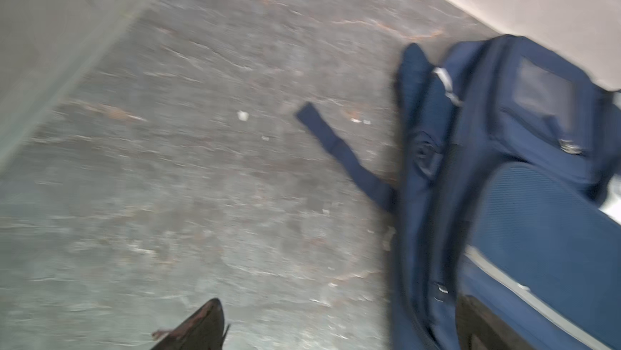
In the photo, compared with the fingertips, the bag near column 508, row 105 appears higher.
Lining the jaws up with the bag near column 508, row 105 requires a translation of 19.3 centimetres to the right and 3.7 centimetres up.
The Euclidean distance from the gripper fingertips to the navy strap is 19.5 centimetres.
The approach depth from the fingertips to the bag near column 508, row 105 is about 21.7 centimetres.
